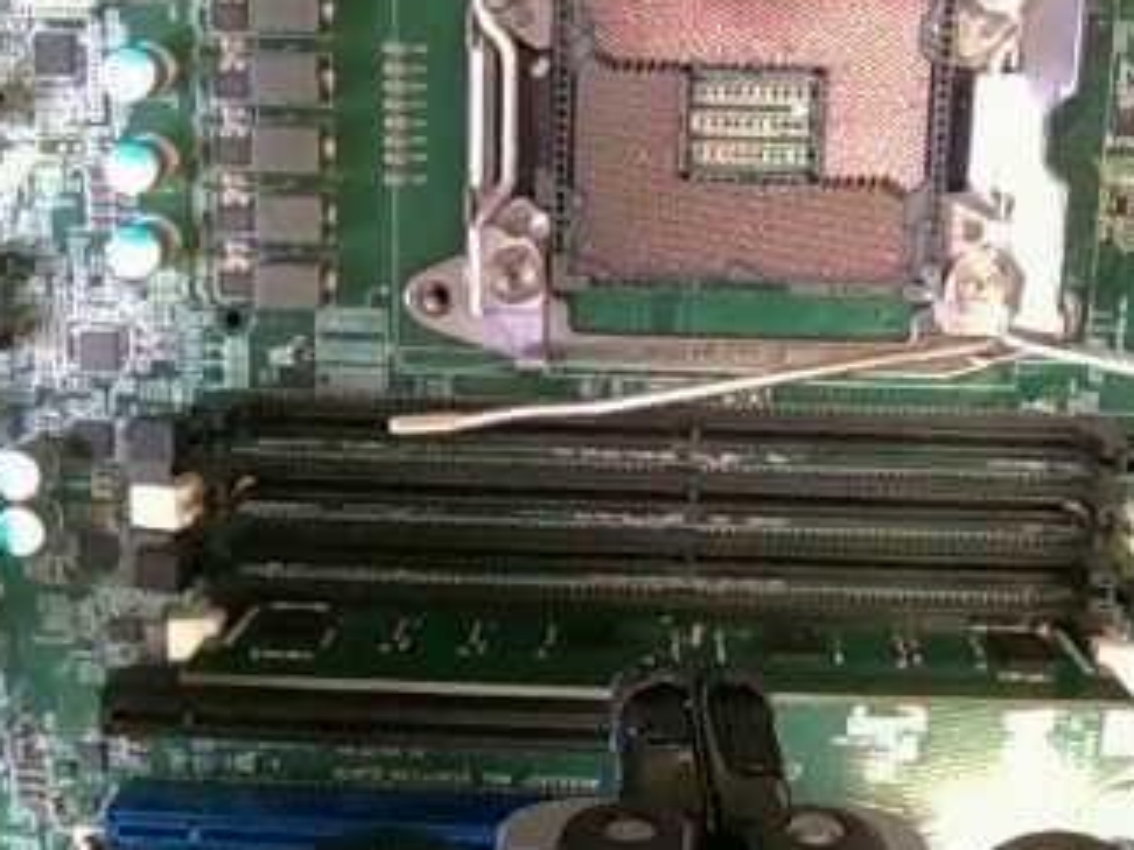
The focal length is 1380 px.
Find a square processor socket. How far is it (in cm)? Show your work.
Pixel: (754, 103)
Opposite edges: (558, 119), (943, 124)
Size in pixels = √((943 − 558)² + (124 − 119)²) = 385 px
Physical size ≈ 5.7 cm
Depth = focal length × physical size ÷ size in pixels = 1380 × 5.7 ÷ 385 = 20.4 cm
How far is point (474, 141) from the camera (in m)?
0.206
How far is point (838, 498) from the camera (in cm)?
21.6
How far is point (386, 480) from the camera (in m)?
0.217
